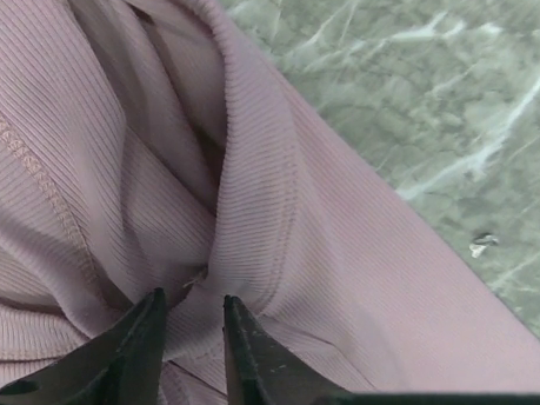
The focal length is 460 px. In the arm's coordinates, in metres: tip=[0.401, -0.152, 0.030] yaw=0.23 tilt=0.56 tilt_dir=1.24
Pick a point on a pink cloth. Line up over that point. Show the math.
Pink cloth: pixel (39, 119)
Going straight down, the gripper lands at: (190, 298)
Gap right in the image ~ -0.038 m
Gap up in the image ~ 0.059 m
Image right, in the arm's axes = (cos(yaw), sin(yaw)) = (cos(0.23), sin(0.23)) = (0.974, 0.228)
Image up, in the arm's axes = (-sin(yaw), cos(yaw)) = (-0.228, 0.974)
Move = gap right * image right + gap up * image up = -0.038 * (0.974, 0.228) + 0.059 * (-0.228, 0.974) = (-0.050, 0.049) m
Goal = tip + move = (0.401, -0.152) + (-0.050, 0.049) = (0.351, -0.103) m
Length of the move = sqrt((-0.050)**2 + 0.049**2) = 0.070 m
Already lined up (within 0.02 m)? 0.070 >= 0.02, so no
